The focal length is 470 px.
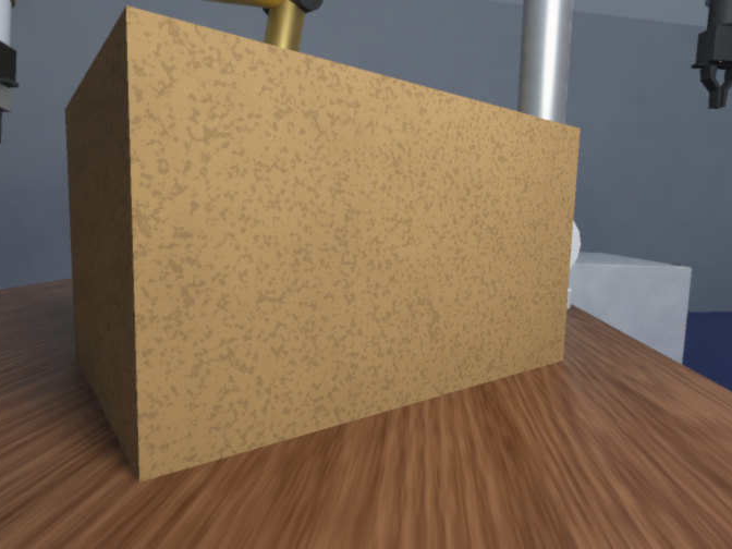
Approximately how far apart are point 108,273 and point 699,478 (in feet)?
1.123

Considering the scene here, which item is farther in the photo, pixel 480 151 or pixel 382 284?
pixel 480 151

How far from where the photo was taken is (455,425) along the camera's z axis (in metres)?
0.305

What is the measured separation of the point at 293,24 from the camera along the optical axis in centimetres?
100.4

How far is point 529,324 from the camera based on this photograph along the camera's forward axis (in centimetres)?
41.9

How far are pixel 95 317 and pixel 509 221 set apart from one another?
31.7 cm

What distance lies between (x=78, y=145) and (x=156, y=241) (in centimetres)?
18.7

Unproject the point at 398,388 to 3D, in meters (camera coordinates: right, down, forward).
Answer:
(0.023, 0.079, 0.329)

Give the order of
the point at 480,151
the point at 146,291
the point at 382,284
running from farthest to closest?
the point at 480,151 → the point at 382,284 → the point at 146,291

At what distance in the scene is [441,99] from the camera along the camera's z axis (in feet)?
1.070

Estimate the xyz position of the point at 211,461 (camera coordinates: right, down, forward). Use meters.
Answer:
(-0.082, 0.100, 0.252)

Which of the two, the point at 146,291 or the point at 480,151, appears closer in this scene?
the point at 146,291

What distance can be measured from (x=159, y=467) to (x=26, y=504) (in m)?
0.055

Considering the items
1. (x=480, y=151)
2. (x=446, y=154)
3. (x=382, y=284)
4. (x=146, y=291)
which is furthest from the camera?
(x=480, y=151)

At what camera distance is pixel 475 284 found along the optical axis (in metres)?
0.368

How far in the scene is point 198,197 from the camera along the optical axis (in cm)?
23.4

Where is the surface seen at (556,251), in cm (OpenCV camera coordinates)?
(17.5, -2.2, 43.3)

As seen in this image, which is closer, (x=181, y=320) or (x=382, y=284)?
(x=181, y=320)

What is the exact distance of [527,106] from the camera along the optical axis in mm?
716

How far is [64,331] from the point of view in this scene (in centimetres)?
52.3

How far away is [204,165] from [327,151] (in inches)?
2.88

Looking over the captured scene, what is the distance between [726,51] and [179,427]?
107.3cm

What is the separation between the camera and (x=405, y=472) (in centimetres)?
24.6
